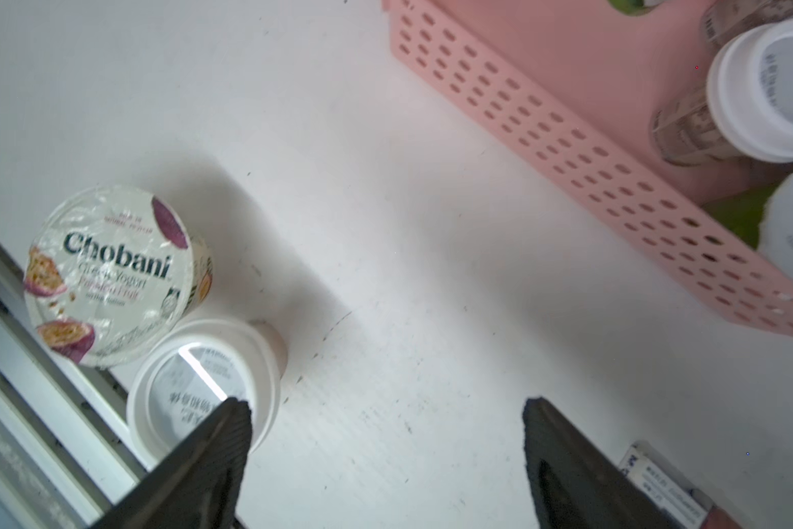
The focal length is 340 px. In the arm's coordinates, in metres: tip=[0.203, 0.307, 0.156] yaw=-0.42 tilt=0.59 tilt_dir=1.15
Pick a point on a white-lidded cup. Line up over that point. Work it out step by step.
White-lidded cup: at (777, 103)
Spot straight below the gripper: (374, 326)
Offset right in the picture ≈ 0.211 m
Offset up in the picture ≈ 0.121 m
Picture right, in the arm's axes = (cos(yaw), sin(yaw)) = (cos(-0.42), sin(-0.42)) = (0.913, -0.408)
Picture up, in the arm's axes = (-sin(yaw), cos(yaw)) = (0.408, 0.913)
Move = offset right * picture right + offset up * picture up = 0.211 * (0.913, -0.408) + 0.121 * (0.408, 0.913) = (0.242, 0.024) m
Target = tip + move = (0.203, 0.307) + (0.242, 0.024) = (0.445, 0.331) m
Distance to move = sqrt(0.242^2 + 0.024^2) = 0.243 m
Lined up already (within 0.02 m)? 0.243 >= 0.02, so no
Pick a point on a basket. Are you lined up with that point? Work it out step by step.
Basket: at (505, 23)
Spot straight below the gripper: (374, 326)
Offset right in the picture ≈ 0.101 m
Offset up in the picture ≈ 0.218 m
Picture right, in the arm's axes = (cos(yaw), sin(yaw)) = (cos(-0.42), sin(-0.42)) = (0.913, -0.408)
Picture up, in the arm's axes = (-sin(yaw), cos(yaw)) = (0.408, 0.913)
Move = offset right * picture right + offset up * picture up = 0.101 * (0.913, -0.408) + 0.218 * (0.408, 0.913) = (0.181, 0.158) m
Target = tip + move = (0.203, 0.307) + (0.181, 0.158) = (0.384, 0.465) m
Distance to move = sqrt(0.181^2 + 0.158^2) = 0.240 m
Lined up (within 0.02 m)? 0.240 >= 0.02, so no
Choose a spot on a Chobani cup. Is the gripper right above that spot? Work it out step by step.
Chobani cup: at (119, 271)
Spot straight below the gripper: (374, 326)
Offset right in the picture ≈ -0.147 m
Offset up in the picture ≈ 0.035 m
Picture right, in the arm's axes = (cos(yaw), sin(yaw)) = (cos(-0.42), sin(-0.42)) = (0.913, -0.408)
Picture up, in the arm's axes = (-sin(yaw), cos(yaw)) = (0.408, 0.913)
Move = offset right * picture right + offset up * picture up = -0.147 * (0.913, -0.408) + 0.035 * (0.408, 0.913) = (-0.120, 0.092) m
Target = tip + move = (0.203, 0.307) + (-0.120, 0.092) = (0.083, 0.399) m
Distance to move = sqrt((-0.120)^2 + 0.092^2) = 0.151 m
Lined up (within 0.02 m)? 0.151 >= 0.02, so no
